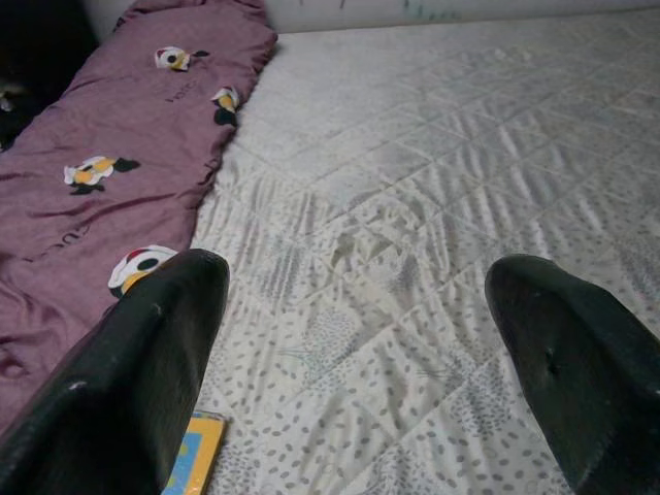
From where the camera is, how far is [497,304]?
0.316 feet

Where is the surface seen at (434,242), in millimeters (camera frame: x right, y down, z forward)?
(134, -9, 551)

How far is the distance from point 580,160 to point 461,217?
24.4 centimetres

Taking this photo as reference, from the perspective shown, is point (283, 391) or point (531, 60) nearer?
point (283, 391)

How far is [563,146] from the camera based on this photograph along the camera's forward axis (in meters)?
0.689

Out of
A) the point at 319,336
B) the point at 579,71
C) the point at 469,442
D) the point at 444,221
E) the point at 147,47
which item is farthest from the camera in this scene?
the point at 147,47

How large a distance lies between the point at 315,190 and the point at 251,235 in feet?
0.429

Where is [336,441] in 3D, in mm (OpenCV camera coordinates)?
(3, 175, 382)

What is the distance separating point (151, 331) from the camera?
0.064 meters

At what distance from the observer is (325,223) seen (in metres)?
0.602

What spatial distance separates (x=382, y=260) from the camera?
0.539 metres

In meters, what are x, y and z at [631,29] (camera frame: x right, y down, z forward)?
(0.729, -0.539, 1.015)

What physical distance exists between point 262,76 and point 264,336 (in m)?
0.739

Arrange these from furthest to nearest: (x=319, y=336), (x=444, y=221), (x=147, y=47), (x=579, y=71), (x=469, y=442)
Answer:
(x=147, y=47)
(x=579, y=71)
(x=444, y=221)
(x=319, y=336)
(x=469, y=442)

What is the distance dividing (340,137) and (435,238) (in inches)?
12.24

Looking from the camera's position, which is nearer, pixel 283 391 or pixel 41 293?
pixel 283 391

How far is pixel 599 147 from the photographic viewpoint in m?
0.678

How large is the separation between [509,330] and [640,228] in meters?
0.578

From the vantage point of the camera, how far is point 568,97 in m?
0.809

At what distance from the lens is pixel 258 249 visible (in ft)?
1.892

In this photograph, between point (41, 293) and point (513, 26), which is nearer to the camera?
point (41, 293)

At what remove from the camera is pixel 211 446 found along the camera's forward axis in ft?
1.258

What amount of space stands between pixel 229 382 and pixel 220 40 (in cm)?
91.8
